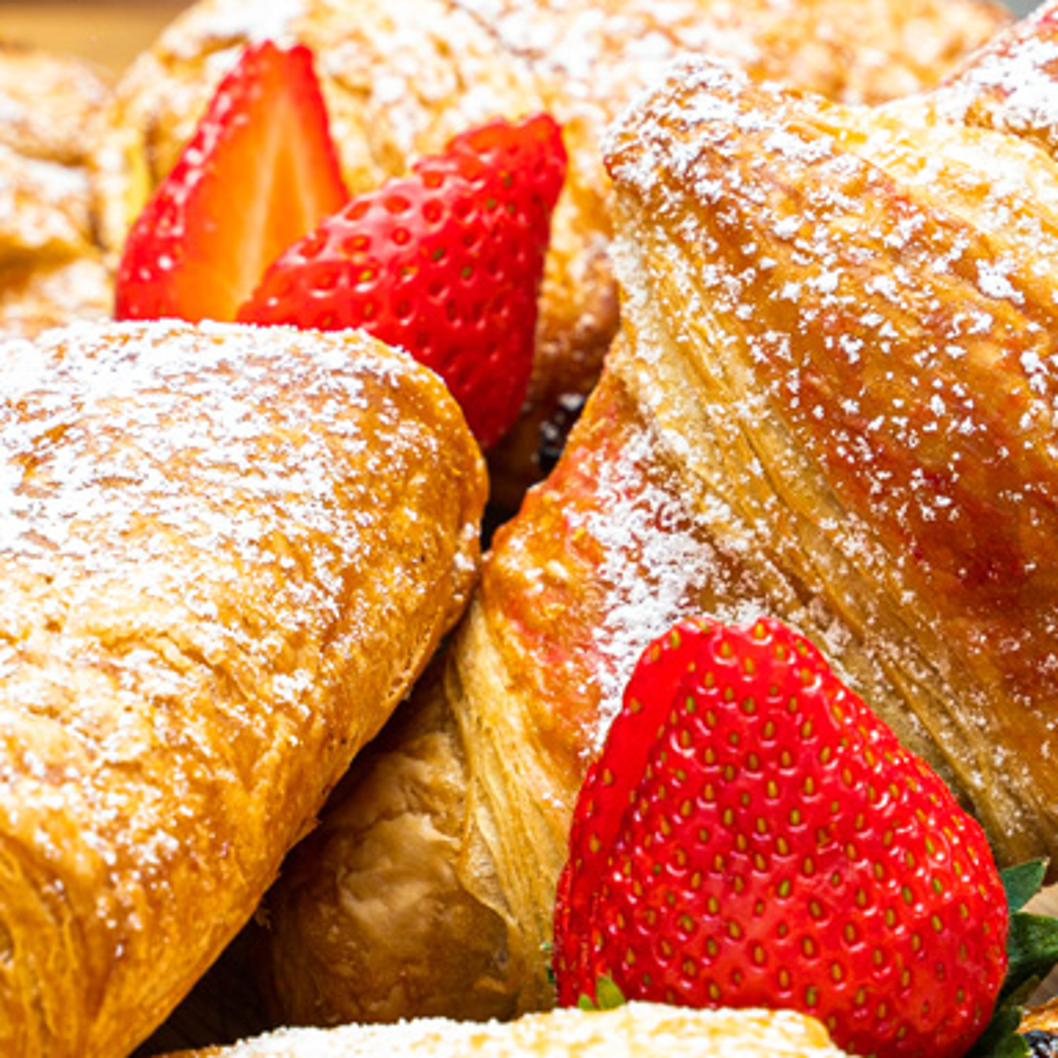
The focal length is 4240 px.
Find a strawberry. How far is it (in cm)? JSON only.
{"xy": [786, 858], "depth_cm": 32.4}
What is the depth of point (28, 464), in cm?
33.8
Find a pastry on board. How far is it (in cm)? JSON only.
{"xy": [996, 398], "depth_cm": 33.9}
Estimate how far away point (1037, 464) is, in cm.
33.8
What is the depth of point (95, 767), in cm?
31.7
